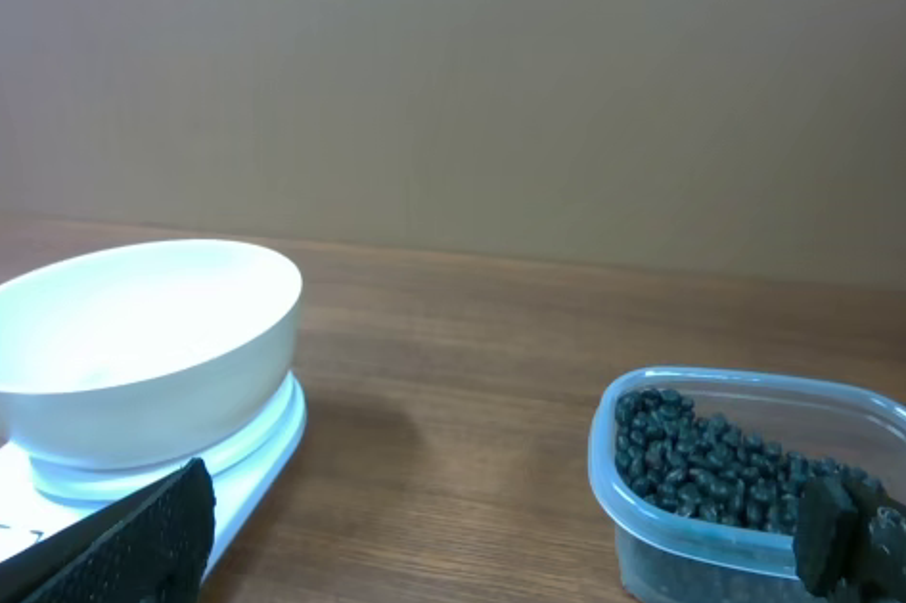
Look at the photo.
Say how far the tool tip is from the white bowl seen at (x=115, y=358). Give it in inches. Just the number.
14.8
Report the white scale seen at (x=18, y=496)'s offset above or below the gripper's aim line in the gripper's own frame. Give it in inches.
6.2 down
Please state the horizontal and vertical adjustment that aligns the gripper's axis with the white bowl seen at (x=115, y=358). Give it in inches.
9.8 left, then 5.3 down
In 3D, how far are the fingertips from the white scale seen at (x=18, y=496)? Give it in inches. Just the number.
13.2
